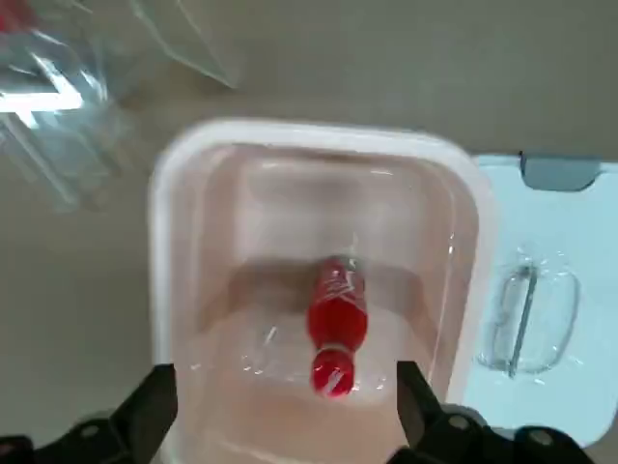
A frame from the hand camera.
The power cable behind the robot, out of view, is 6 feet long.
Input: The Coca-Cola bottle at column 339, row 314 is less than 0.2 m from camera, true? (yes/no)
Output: No.
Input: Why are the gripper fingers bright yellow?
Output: They're actually black.
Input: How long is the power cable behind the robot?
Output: The power cable is 6 feet long.
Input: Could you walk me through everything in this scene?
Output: A pale pink plastic tub sits on a grayish-beige surface with a small red bottle lying inside it. To the right is a light blue flat object with a gray clip-like piece and a clear item resting on it, and some transparent plastic objects are at the upper left. Two black gripper fingers reach in from the bottom of the view.
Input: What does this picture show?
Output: It shows a robot gripper's view of a small red bottle lying in a pale pink plastic tub, with clear plastic items and a light blue object nearby.
